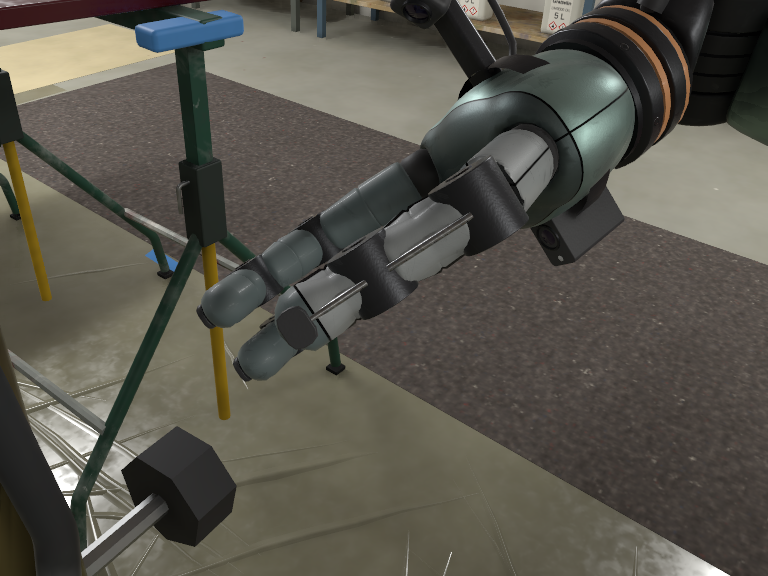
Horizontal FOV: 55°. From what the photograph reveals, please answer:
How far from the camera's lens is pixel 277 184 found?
2707mm

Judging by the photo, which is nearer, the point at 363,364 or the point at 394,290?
the point at 394,290

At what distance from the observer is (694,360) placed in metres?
1.942

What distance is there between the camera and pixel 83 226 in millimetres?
2381

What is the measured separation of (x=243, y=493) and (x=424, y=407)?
0.474 meters

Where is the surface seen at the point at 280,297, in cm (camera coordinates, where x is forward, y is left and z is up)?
(19.3, 2.7, -0.2)

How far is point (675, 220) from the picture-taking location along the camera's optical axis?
2622mm

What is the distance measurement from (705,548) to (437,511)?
1.737ft

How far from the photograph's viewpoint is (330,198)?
263.2 cm

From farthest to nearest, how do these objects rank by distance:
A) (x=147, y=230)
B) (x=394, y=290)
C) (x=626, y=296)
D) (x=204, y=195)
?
(x=626, y=296)
(x=147, y=230)
(x=204, y=195)
(x=394, y=290)

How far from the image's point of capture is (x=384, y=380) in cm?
181.6

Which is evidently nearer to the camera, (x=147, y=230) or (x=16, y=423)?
(x=16, y=423)

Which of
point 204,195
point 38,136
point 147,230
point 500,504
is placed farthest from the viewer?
point 38,136

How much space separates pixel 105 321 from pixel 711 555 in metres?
1.546

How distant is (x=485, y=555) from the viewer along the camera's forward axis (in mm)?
1403

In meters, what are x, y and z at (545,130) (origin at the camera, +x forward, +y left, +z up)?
(0.233, -0.051, 0.050)

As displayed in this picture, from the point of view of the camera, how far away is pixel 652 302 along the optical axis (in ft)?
7.106

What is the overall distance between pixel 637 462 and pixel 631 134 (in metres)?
1.504

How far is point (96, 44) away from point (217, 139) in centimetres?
157.1

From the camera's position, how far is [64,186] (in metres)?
2.610

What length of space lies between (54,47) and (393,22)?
6.832 feet

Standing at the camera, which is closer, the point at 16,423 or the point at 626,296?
the point at 16,423

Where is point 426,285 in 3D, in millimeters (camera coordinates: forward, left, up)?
(2184, -127, 7)
